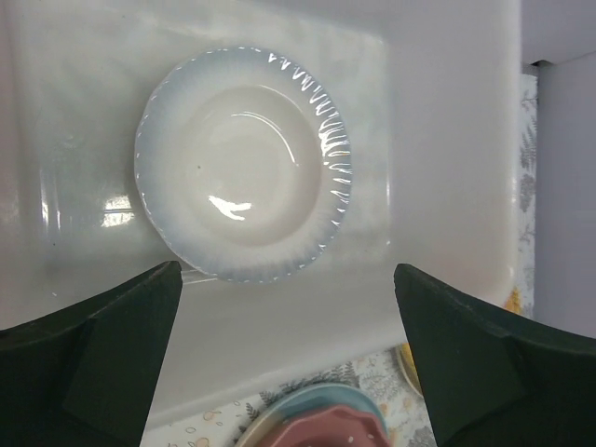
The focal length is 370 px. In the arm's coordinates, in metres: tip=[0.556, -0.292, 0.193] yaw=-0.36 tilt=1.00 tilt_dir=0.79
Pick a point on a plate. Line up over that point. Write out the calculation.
Plate: pixel (243, 165)
Going straight down, the gripper lands at: (181, 249)
Gap right in the picture ≈ 0.056 m
Gap up in the picture ≈ 0.071 m
Picture right, in the arm's axes = (cos(yaw), sin(yaw)) = (cos(-0.36), sin(-0.36)) = (0.936, -0.352)
Picture up, in the arm's axes = (-sin(yaw), cos(yaw)) = (0.352, 0.936)
Move = gap right × picture right + gap up × picture up = 0.056 × (0.936, -0.352) + 0.071 × (0.352, 0.936) = (0.077, 0.047) m
Goal = tip + move = (0.556, -0.292) + (0.077, 0.047) = (0.633, -0.245) m
Length of the move = √(0.077² + 0.047²) = 0.090 m
Lined up before the move (within 0.02 m)? 0.090 ≥ 0.02, so no
